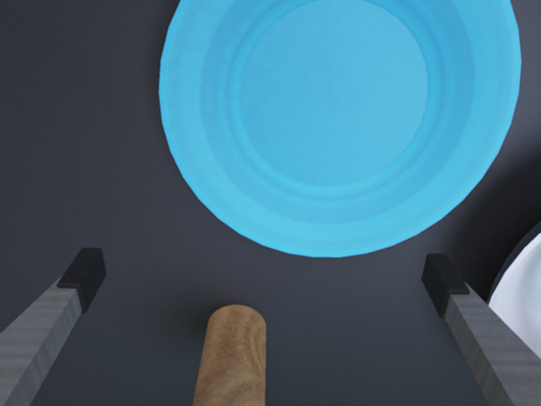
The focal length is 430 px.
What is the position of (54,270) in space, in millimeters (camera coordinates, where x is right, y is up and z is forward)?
(-119, -37, 236)

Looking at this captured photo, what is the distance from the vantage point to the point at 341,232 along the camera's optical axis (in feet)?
0.69

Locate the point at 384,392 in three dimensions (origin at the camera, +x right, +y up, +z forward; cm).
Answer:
(7.4, -12.2, 27.9)

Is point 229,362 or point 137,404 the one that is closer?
point 229,362

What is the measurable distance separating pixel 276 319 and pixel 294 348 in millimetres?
26

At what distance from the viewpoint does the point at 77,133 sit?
7.94 inches

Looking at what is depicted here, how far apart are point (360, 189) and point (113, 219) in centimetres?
12.6

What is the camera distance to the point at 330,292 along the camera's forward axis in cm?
24.3

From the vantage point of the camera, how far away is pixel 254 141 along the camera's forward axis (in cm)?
19.9

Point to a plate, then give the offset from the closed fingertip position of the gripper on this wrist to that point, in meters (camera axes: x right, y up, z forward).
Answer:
(337, 113), offset (0.032, 0.058, 0.069)

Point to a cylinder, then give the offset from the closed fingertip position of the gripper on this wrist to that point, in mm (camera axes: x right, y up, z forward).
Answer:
(233,359), offset (-17, -59, 86)

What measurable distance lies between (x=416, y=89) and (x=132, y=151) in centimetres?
13.3

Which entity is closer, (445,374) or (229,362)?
(229,362)

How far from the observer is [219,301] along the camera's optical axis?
24.6cm

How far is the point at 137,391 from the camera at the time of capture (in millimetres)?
279

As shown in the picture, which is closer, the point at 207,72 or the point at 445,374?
the point at 207,72

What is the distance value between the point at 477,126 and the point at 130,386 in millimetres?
252

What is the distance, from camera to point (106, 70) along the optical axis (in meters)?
0.19

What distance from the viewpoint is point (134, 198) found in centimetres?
21.7
